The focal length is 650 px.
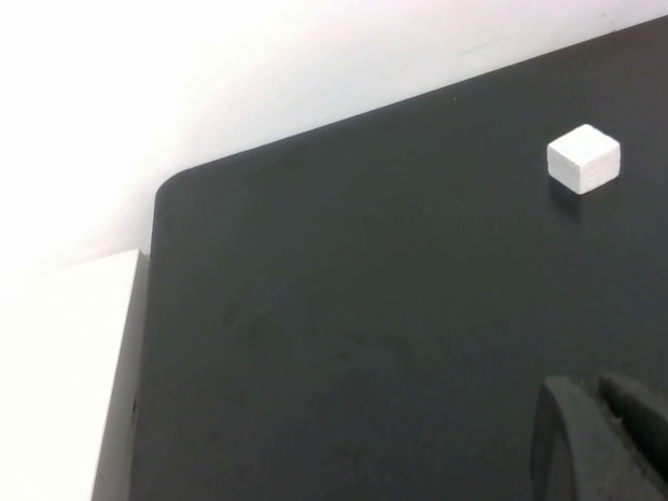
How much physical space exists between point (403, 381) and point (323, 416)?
5.0 cm

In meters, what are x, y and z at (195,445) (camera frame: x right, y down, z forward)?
(-0.080, 0.113, 0.382)

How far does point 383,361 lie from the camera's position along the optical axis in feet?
1.290

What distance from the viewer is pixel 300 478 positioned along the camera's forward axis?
1.140 feet

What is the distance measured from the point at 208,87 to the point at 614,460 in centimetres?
55.1

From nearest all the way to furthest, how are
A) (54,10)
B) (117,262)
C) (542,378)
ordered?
(542,378)
(54,10)
(117,262)

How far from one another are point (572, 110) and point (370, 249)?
216 mm

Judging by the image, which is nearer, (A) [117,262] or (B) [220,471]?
(B) [220,471]

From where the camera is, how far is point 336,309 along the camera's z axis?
0.437 meters

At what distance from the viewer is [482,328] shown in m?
0.393

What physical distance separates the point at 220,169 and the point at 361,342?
0.915 ft

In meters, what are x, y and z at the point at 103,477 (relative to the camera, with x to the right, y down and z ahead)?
(-0.148, 0.147, 0.426)

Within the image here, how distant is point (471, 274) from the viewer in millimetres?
430

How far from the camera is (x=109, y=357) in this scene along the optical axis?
20.19 inches

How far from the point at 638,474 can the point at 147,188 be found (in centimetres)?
60.1

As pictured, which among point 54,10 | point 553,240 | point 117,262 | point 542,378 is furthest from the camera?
point 117,262

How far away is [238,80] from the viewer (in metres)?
0.588

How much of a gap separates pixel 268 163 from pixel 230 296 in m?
0.175

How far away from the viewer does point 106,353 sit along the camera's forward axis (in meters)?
0.517

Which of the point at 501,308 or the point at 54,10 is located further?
the point at 54,10

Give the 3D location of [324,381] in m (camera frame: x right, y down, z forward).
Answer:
(-0.005, 0.079, 0.393)

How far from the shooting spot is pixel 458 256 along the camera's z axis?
0.445 meters

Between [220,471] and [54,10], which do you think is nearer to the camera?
[220,471]
